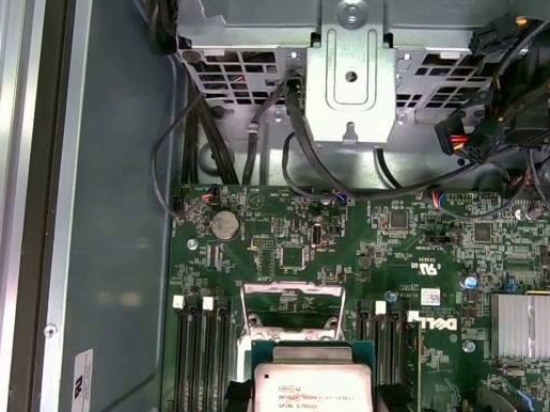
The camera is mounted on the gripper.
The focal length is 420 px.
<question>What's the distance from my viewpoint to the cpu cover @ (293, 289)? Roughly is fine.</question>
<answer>Approx. 29 centimeters.</answer>
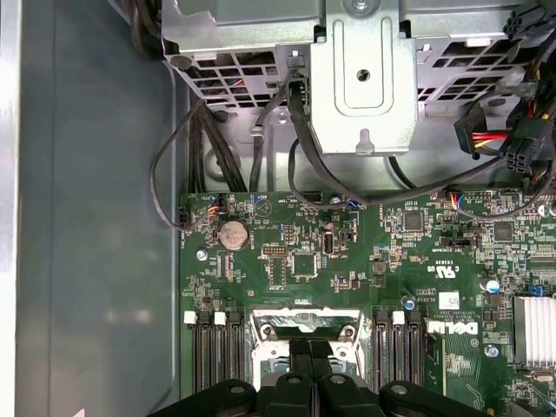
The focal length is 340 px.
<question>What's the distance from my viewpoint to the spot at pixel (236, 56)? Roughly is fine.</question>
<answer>Approx. 17 centimeters.</answer>
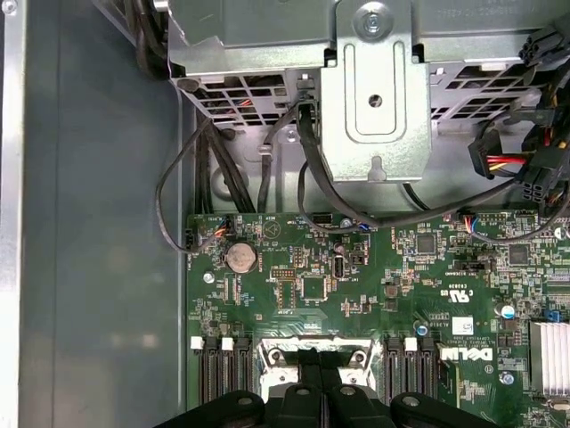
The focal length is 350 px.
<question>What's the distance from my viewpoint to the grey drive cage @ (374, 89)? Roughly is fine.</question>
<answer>Approx. 16 centimeters.</answer>
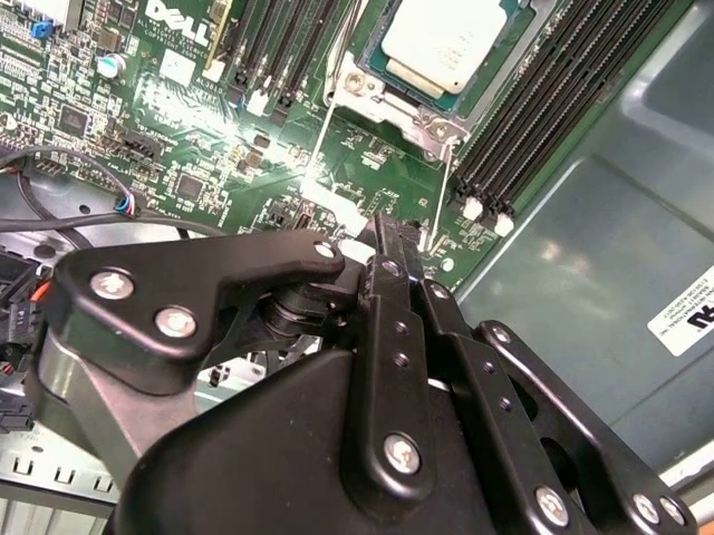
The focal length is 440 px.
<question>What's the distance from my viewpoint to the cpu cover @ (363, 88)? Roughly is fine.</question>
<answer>Approx. 20 centimeters.</answer>
